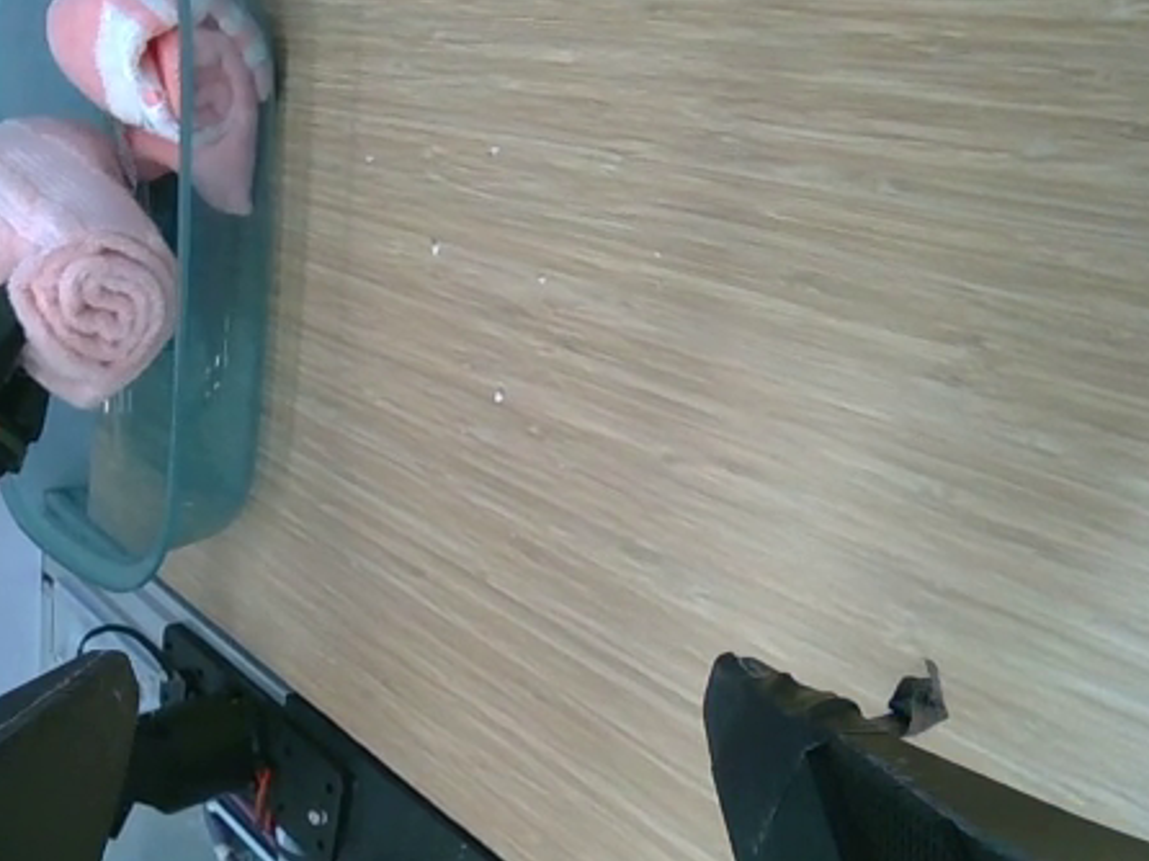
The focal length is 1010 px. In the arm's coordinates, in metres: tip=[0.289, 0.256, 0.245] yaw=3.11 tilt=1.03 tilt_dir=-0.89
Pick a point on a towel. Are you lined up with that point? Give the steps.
Towel: pixel (27, 204)
Going straight down, the gripper lands at: (988, 523)
Error right in the picture ≈ -0.401 m
Error up in the picture ≈ 0.122 m
Picture right, in the arm's axes = (cos(yaw), sin(yaw)) = (cos(3.11), sin(3.11)) = (-1.000, 0.032)
Picture up, in the arm's axes = (-sin(yaw), cos(yaw)) = (-0.032, -1.000)
Move = error right × picture right + error up × picture up = -0.401 × (-1.000, 0.032) + 0.122 × (-0.032, -1.000) = (0.397, -0.135) m
New position = tip + move = (0.289, 0.256) + (0.397, -0.135) = (0.686, 0.121) m
Length of the move = √(0.397² + (-0.135)²) = 0.419 m
Lined up (within 0.02 m)? 0.419 ≥ 0.02, so no
